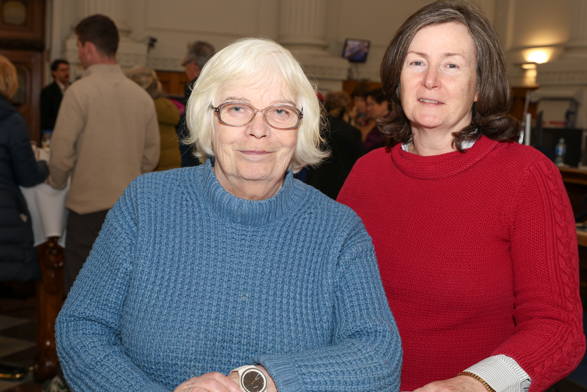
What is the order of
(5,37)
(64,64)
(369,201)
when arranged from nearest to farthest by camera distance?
(369,201) < (64,64) < (5,37)

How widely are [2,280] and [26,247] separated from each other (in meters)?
0.21

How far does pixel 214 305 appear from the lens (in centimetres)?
129

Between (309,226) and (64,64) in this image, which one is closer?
(309,226)

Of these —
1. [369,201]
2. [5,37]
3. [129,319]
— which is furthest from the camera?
[5,37]

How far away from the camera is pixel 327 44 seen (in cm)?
958

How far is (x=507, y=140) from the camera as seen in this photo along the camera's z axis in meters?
1.52

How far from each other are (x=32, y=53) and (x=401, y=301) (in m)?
8.33

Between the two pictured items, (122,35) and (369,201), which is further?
(122,35)

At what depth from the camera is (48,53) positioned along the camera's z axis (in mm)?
8322

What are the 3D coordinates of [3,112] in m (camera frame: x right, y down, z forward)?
(-1.52, -0.44, 3.15)

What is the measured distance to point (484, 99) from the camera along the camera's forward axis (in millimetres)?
1515

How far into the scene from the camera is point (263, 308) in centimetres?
130

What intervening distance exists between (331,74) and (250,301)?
8257 millimetres

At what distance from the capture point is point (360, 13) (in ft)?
33.3

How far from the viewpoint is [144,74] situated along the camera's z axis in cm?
398

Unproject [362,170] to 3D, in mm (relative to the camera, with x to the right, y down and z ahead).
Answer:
(204, -76, 1759)

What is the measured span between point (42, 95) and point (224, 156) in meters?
5.65

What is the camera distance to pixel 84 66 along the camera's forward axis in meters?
3.43

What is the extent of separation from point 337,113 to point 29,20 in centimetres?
565

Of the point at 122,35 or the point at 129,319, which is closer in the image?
the point at 129,319

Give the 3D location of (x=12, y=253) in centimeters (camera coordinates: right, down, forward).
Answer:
(-147, 30, 314)

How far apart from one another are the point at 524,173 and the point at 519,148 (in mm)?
100
